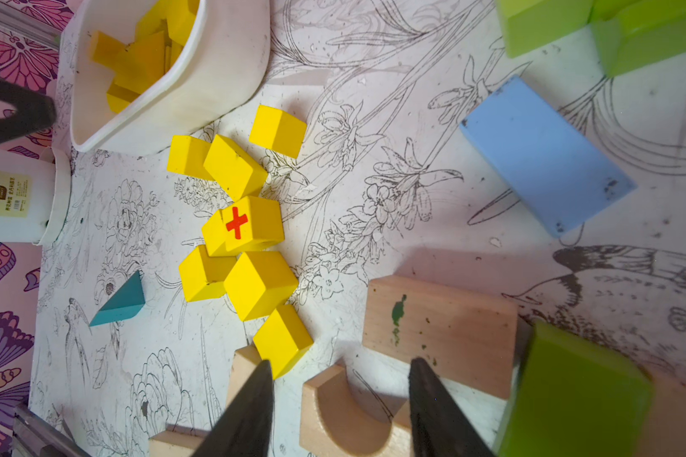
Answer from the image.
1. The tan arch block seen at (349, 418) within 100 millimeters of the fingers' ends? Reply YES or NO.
YES
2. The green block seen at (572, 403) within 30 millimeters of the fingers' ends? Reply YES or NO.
NO
